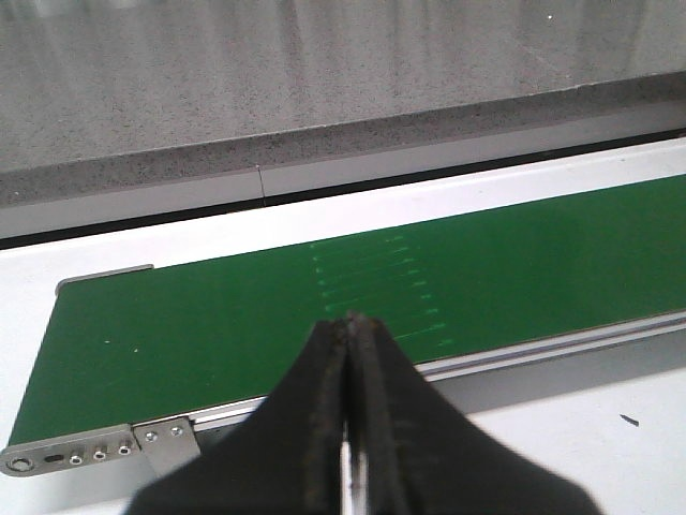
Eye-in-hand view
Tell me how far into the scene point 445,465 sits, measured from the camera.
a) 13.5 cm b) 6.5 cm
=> b)
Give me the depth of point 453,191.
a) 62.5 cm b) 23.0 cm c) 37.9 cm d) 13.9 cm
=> a)
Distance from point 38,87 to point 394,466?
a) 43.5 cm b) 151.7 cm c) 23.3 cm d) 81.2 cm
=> d)
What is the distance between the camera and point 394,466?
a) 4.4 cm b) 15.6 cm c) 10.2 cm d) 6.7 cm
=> d)
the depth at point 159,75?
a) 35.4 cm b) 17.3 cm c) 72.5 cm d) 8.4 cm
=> c)
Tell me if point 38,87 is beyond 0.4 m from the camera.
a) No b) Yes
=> b)
